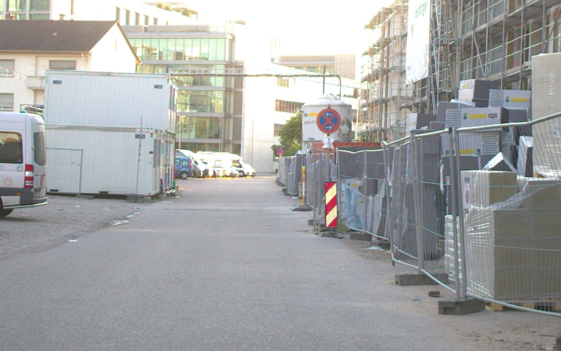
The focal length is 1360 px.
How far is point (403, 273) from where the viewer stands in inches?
778

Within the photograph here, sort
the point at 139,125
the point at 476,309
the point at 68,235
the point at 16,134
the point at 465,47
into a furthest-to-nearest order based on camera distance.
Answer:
the point at 465,47 → the point at 139,125 → the point at 16,134 → the point at 68,235 → the point at 476,309

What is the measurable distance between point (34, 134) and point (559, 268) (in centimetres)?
2026

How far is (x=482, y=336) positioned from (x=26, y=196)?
21.9m

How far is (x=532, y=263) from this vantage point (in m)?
14.8

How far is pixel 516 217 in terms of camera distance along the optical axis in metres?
14.8

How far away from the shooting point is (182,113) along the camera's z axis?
218 feet

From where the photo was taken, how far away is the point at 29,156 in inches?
1300

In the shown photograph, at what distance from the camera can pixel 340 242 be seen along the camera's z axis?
27481 mm

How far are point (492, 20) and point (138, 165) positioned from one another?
1569 centimetres

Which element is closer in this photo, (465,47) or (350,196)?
(350,196)

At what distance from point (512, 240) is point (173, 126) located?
47029 millimetres

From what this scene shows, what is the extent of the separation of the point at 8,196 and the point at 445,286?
17.8m

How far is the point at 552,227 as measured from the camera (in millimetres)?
14870

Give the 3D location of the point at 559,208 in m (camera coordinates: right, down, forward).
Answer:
(3.06, 0.36, 14.88)

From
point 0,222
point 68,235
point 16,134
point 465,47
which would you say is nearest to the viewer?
point 68,235

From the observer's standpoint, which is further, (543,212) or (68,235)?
(68,235)

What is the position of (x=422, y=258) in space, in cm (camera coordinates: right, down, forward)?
(200, 117, 1914)

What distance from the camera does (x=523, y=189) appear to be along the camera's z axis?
1501 centimetres

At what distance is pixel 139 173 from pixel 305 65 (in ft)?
67.0

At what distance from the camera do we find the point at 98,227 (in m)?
31.7

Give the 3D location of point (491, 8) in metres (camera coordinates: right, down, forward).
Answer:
(8.95, -7.05, 57.67)
